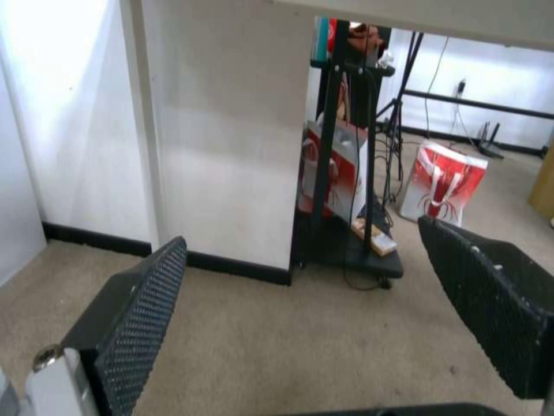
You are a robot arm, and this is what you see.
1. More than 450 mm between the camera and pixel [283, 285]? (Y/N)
Y.
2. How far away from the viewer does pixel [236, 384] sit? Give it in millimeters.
Roughly 707 mm.
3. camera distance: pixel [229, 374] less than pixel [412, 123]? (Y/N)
Y.
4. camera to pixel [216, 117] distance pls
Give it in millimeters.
Roughly 804 mm.
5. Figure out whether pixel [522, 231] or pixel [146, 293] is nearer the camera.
Pixel [146, 293].
